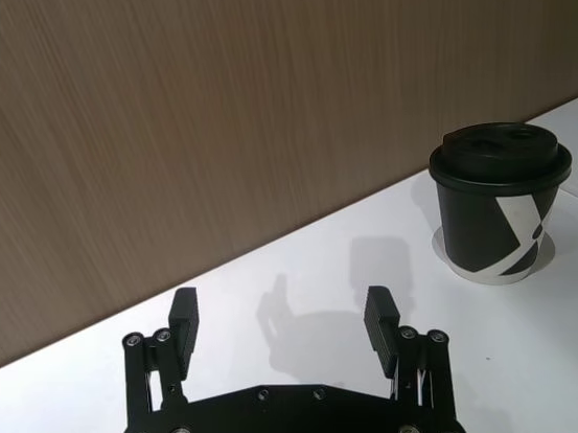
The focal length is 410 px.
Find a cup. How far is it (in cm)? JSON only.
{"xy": [499, 225], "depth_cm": 28.1}
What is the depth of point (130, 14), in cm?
29.9
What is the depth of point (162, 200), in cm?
36.6
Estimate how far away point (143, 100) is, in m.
0.326
